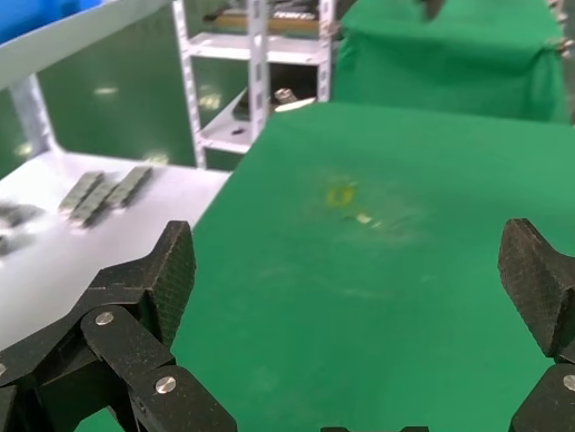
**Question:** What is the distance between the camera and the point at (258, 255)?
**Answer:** Roughly 533 millimetres.

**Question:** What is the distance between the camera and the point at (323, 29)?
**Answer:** Roughly 1284 millimetres.

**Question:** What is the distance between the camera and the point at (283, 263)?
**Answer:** Roughly 522 millimetres.

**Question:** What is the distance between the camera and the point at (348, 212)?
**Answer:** Roughly 592 millimetres.

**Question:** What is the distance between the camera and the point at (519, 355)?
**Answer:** Roughly 424 millimetres.

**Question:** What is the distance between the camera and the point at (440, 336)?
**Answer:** Roughly 443 millimetres.

